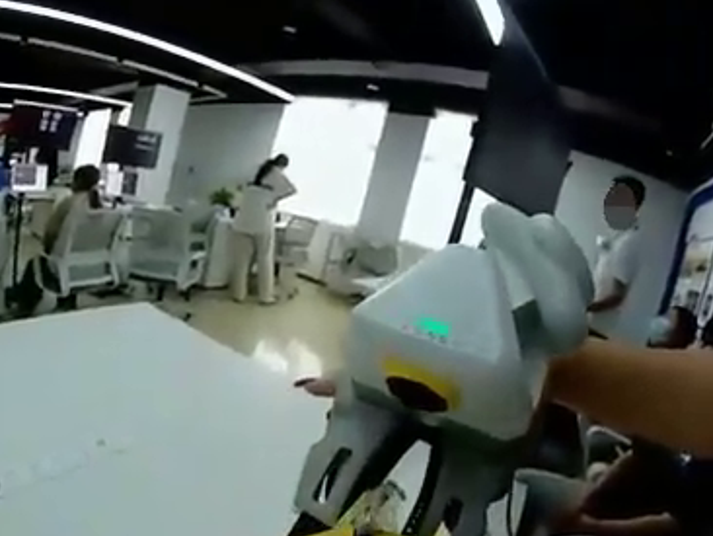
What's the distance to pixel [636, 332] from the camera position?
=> Maybe 3.678 m.
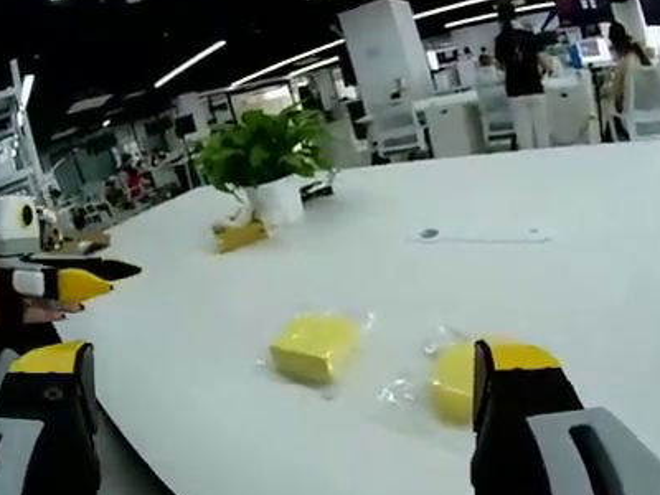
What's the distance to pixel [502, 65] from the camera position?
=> Maybe 2.350 m.
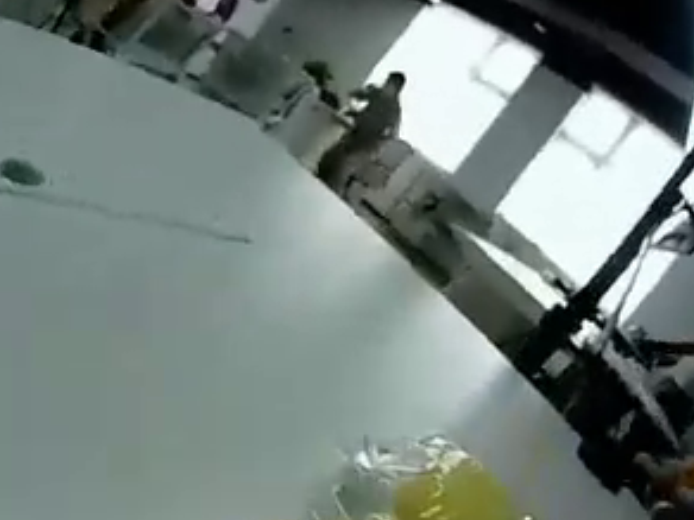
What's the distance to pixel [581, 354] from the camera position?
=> Maybe 0.824 m.
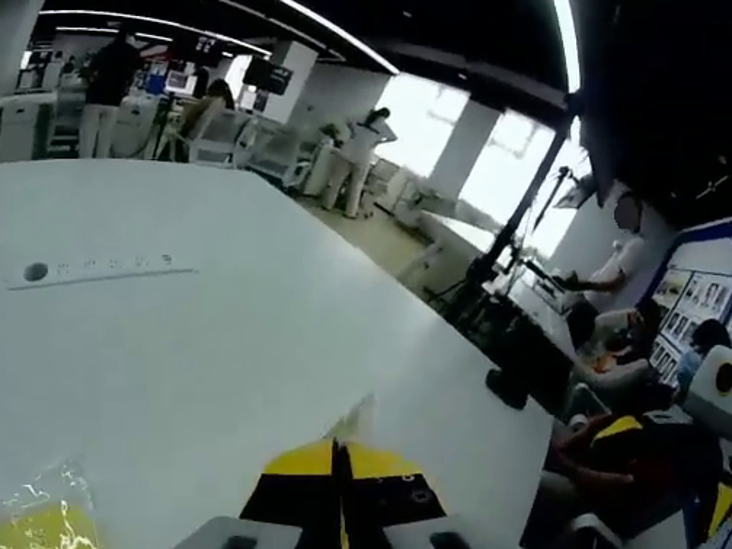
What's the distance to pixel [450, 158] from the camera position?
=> Maybe 4.667 m.
